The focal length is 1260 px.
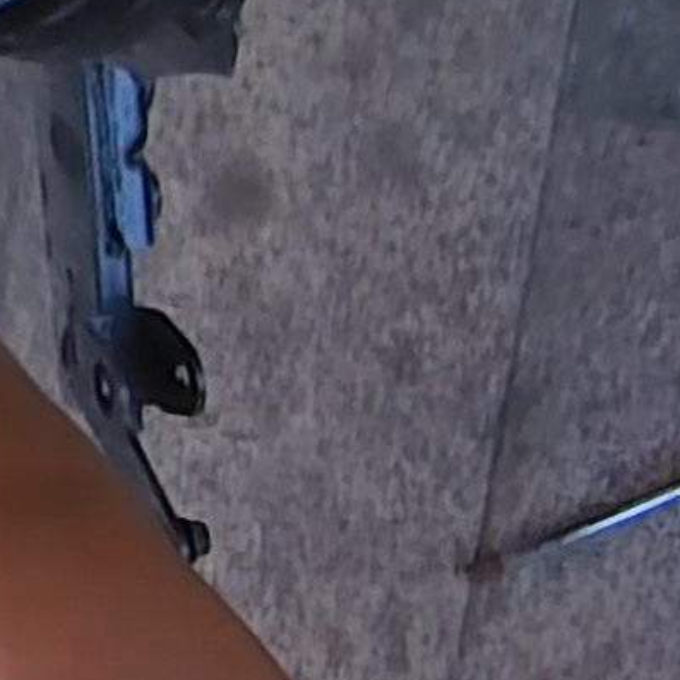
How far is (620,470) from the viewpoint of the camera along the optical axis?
0.498 meters

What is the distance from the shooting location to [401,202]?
0.497 meters

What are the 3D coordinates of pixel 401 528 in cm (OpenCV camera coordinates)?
(2.5, 7.6, 50.2)

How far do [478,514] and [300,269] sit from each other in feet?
0.394

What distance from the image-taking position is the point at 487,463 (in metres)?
0.499

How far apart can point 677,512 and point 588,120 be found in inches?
6.24

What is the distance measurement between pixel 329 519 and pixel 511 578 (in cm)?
7.7

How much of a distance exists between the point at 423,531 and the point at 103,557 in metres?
0.341

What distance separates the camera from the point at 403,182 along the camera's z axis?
49.6 cm

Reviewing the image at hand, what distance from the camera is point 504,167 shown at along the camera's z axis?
494mm

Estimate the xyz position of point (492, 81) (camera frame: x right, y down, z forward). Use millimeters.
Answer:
(59, -98, 493)

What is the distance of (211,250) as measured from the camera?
0.501 metres

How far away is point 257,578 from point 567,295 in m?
0.167

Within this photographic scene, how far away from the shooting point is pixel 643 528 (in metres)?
0.499

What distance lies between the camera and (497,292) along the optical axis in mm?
496

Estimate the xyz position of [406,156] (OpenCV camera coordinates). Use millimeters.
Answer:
(26, -70, 496)

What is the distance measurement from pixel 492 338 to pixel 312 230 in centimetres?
8.2

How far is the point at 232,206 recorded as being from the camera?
1.642 feet
